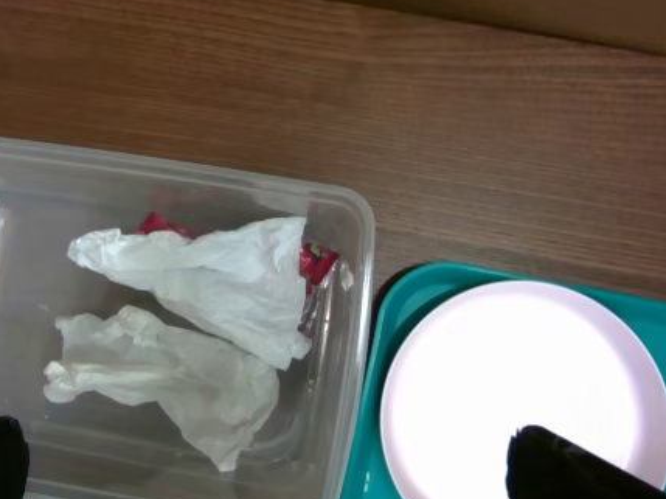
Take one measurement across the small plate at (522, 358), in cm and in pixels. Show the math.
Real size ≈ 18.4 cm
Edge pixels: (387, 458), (650, 356)
Size in the image = √((650 − 387)² + (458 − 356)²) = 282 px
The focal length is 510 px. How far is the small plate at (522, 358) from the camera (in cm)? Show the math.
Distance = focal length × real size / size in the image = 510 × 18.4 / 282 = 33.3 cm
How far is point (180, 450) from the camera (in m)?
0.357
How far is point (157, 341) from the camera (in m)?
0.330
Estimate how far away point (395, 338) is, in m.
0.355
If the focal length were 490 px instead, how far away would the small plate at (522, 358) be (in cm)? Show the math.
Distance = focal length × real size / size in the image = 490 × 18.4 / 282 = 32.0 cm
